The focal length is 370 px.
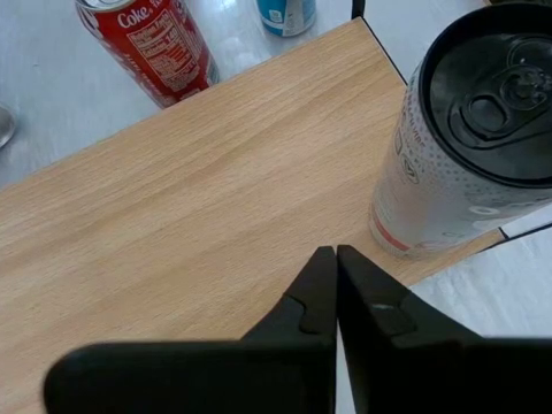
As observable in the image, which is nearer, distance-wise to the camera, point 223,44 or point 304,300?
point 304,300

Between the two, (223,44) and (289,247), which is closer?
(289,247)

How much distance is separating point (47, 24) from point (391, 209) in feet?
1.327

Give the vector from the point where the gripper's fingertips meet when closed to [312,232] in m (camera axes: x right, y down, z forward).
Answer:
(0.008, -0.001, 0.143)

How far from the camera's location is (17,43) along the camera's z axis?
0.389 metres

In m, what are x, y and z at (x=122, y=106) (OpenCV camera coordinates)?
(-0.141, -0.093, 0.351)

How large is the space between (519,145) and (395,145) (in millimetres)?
47

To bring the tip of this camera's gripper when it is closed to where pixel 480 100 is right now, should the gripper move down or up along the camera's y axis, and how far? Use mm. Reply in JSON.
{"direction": "up", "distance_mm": 49}

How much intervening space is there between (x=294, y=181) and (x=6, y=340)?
0.748 feet

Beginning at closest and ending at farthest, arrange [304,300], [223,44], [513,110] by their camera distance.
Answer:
[304,300] → [513,110] → [223,44]

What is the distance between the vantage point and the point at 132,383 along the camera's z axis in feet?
0.119

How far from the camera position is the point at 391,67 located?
0.272 m

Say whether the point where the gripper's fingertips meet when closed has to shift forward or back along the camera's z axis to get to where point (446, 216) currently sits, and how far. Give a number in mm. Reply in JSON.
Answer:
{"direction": "forward", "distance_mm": 24}

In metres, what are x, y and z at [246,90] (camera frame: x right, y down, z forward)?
(-0.022, -0.089, 0.285)

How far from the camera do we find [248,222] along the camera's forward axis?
0.854 feet

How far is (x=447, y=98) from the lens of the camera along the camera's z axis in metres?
0.105

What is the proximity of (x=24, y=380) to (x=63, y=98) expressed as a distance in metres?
0.244

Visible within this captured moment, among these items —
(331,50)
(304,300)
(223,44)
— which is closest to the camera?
(304,300)

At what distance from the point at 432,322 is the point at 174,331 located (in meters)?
0.219

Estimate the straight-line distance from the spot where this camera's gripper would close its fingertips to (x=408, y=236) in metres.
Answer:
0.088

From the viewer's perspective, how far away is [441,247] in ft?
0.599

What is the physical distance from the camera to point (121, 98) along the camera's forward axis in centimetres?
35.4

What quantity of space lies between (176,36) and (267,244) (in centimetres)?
15.2

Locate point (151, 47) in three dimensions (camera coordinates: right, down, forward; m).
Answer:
(-0.081, -0.103, 0.246)

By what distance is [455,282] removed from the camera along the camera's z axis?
0.885 ft

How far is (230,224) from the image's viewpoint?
26.2 cm

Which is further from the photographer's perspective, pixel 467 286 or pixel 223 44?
pixel 223 44
